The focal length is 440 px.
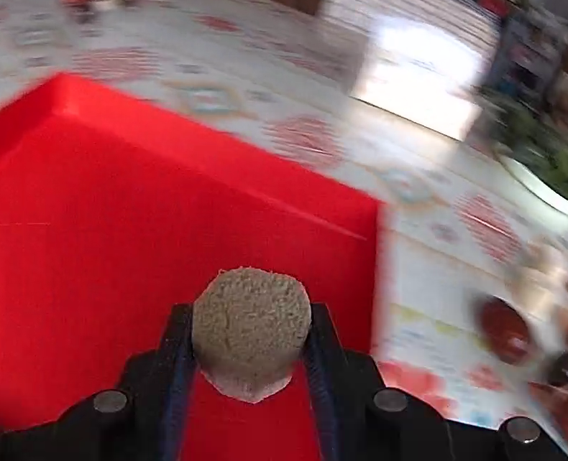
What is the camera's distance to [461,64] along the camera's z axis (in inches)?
18.63

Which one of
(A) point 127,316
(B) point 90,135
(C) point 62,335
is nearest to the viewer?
(C) point 62,335

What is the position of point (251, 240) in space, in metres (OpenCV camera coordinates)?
(-0.019, 0.006, 0.257)

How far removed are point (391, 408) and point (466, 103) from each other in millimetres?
471

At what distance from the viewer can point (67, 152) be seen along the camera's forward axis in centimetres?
24.9

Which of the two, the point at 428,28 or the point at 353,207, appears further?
the point at 428,28

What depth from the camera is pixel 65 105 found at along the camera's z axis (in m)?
0.269

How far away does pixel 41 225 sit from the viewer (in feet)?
0.671

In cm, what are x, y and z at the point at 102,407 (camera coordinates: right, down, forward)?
(-3.3, 3.3, 7.2)

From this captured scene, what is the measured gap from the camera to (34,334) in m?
0.164

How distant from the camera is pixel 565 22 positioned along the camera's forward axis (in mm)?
3090

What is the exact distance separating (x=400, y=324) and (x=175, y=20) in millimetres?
429

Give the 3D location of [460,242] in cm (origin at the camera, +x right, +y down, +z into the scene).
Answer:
(14.6, 1.1, 34.5)

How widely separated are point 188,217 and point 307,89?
0.847ft

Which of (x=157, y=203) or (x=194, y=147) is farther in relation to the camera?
(x=194, y=147)

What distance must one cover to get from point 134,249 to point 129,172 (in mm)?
62

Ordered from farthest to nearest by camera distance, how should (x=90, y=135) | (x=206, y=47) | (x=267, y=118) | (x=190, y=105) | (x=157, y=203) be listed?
(x=206, y=47) → (x=267, y=118) → (x=190, y=105) → (x=90, y=135) → (x=157, y=203)

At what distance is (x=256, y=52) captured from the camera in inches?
18.95

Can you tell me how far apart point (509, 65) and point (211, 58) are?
3.990 meters

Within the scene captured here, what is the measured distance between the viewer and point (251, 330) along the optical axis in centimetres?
10.9

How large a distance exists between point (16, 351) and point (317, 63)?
1.554ft

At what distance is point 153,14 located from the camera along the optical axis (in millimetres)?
473

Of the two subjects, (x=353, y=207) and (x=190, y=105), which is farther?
(x=190, y=105)
